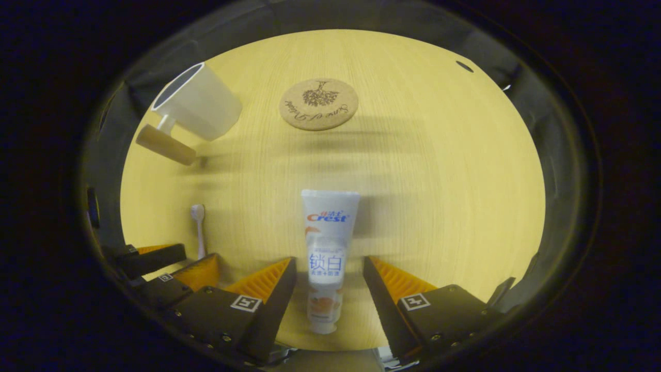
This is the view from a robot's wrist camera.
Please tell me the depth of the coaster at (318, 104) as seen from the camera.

~15.9 centimeters

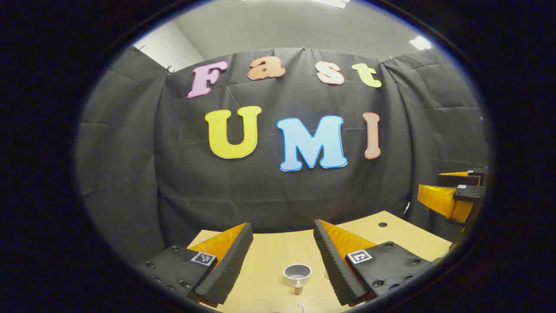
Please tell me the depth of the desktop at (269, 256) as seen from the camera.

~44.2 centimeters

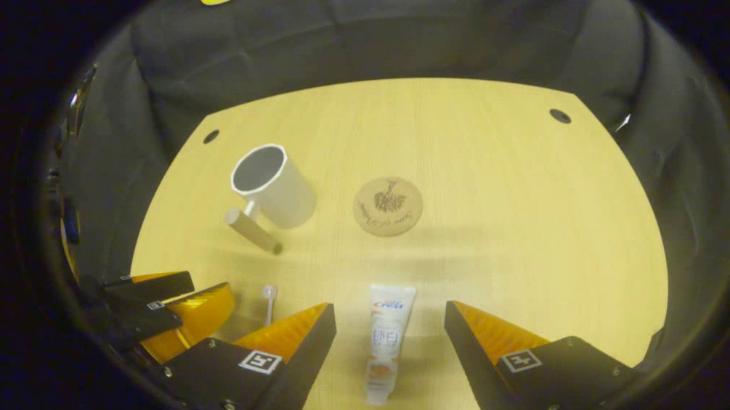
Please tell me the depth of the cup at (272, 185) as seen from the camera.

~22.8 centimeters

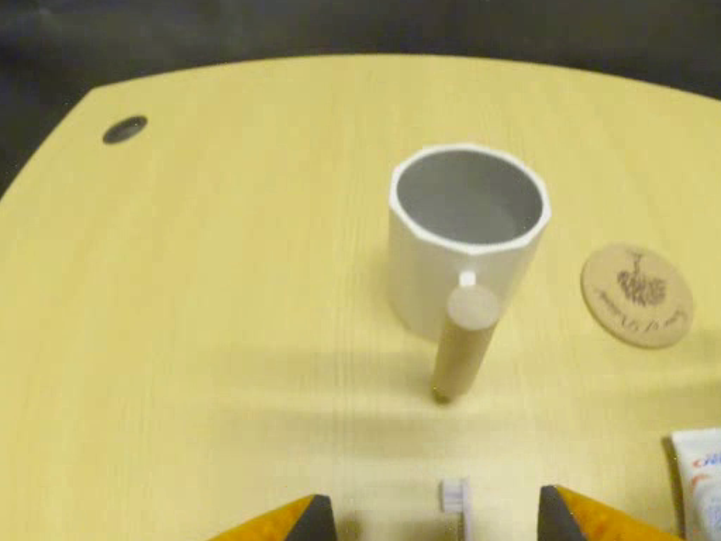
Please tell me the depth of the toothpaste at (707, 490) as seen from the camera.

~17.9 centimeters

